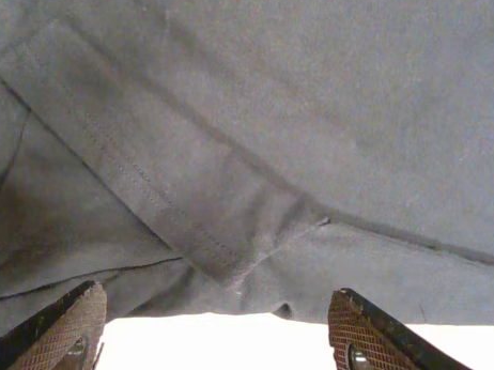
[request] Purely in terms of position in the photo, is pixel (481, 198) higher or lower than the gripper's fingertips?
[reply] higher
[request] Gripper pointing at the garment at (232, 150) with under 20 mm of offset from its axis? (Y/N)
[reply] Y
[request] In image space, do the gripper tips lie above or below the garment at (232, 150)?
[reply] below
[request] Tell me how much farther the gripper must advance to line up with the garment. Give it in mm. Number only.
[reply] 123
